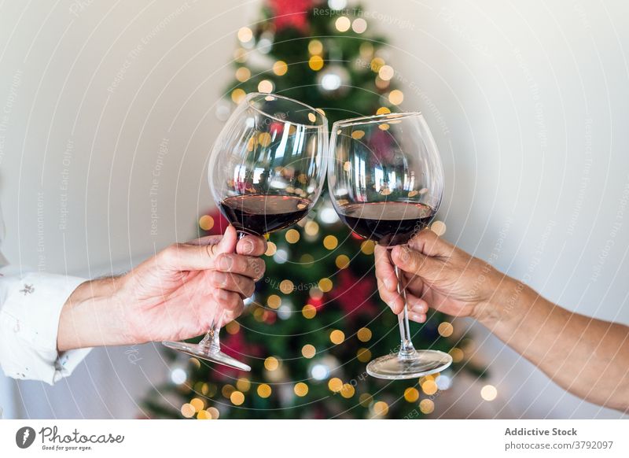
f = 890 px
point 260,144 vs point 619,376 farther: point 619,376
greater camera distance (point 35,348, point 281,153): point 35,348
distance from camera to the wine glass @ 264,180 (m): 0.713
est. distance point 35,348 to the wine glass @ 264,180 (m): 0.356
